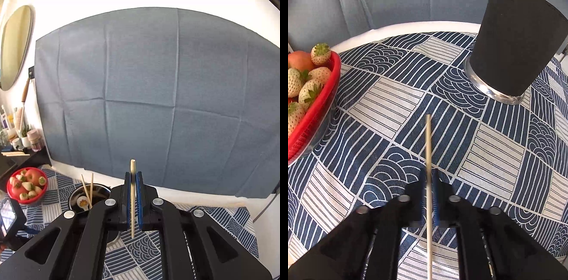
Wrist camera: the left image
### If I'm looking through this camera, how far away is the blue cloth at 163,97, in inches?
13.5 inches.

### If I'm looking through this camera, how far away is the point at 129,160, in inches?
18.1 inches.

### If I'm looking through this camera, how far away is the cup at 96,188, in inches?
11.3 inches.

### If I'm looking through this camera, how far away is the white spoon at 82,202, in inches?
10.7 inches.

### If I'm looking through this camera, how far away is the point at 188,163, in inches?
16.1 inches.

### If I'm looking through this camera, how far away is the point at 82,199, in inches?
10.8 inches.

